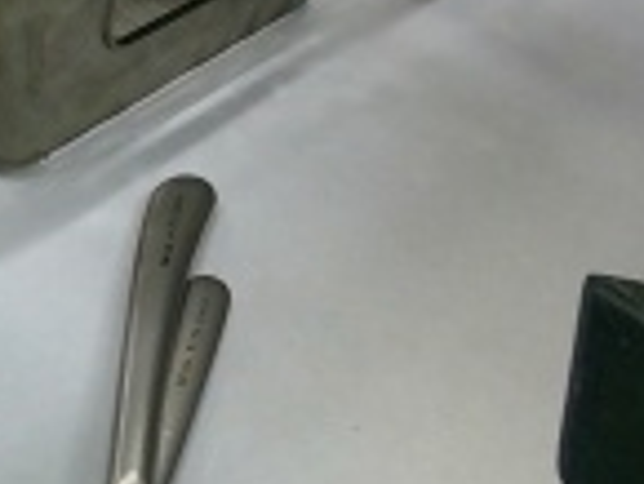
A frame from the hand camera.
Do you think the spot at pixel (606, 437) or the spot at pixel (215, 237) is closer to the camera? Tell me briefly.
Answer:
It's the spot at pixel (606, 437).
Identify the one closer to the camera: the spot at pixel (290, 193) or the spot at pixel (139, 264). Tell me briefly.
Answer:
Looks like the spot at pixel (139, 264).
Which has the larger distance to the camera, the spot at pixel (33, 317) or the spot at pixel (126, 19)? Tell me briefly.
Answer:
The spot at pixel (126, 19) is the farther one.
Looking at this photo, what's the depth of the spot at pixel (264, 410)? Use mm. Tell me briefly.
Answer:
It's about 243 mm away.
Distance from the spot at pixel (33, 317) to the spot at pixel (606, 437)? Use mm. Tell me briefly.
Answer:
approx 175 mm
